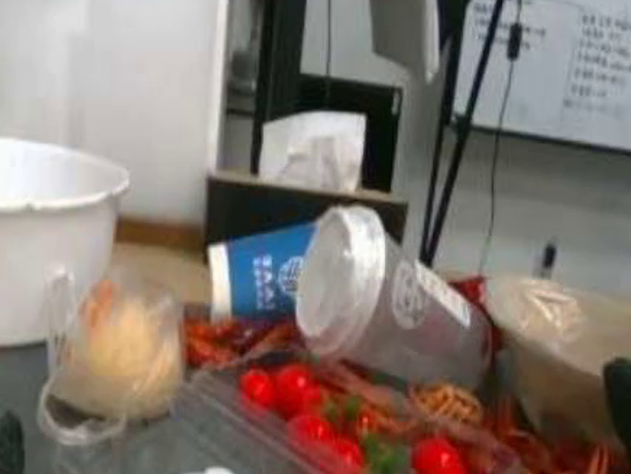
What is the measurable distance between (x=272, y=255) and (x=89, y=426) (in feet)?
0.797

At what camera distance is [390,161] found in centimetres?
287.2

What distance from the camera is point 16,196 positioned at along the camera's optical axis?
0.653 m

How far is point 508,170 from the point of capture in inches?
121.58

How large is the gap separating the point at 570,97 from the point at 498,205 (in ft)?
1.540

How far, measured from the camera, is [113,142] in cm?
82.1

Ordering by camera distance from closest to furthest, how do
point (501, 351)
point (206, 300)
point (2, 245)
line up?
1. point (2, 245)
2. point (501, 351)
3. point (206, 300)

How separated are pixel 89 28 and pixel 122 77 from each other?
0.174 ft

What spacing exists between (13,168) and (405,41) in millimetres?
979

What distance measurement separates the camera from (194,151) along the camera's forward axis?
32.63 inches

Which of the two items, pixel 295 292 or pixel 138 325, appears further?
pixel 295 292

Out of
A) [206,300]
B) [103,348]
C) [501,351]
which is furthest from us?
[206,300]

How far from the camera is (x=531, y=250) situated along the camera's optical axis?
3168mm

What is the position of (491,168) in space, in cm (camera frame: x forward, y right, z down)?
(305.9, 73.0, -20.0)

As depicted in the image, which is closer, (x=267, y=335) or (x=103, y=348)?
(x=103, y=348)

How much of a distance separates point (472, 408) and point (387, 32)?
1.224 m

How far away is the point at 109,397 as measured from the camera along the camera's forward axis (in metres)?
0.418

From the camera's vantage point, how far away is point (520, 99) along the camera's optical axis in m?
2.767

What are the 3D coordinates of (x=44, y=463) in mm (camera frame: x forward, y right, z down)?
(379, -154, 96)

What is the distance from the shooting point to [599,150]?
9.415 feet

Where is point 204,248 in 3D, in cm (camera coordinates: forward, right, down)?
(78.2, -12.3, 1.2)

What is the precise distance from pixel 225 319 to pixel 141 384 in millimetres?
148

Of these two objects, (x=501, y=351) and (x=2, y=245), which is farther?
(x=501, y=351)
